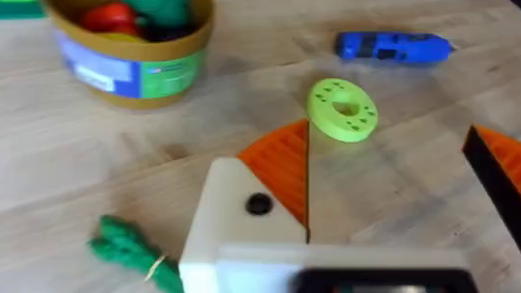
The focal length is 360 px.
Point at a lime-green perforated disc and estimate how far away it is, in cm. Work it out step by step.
Pixel: (340, 105)
Opposite edges: (315, 84), (367, 136)
Size in the image = √((367 − 315)² + (136 − 84)²) = 74 px
Actual size ≈ 9.0 cm
Distance = focal length × actual size / size in the image = 360 × 9.0 / 74 = 43.8 cm
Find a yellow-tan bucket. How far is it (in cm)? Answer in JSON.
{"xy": [135, 72], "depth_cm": 30.7}
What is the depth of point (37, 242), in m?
0.265
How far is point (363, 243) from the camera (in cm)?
35.2
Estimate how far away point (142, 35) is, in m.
0.355
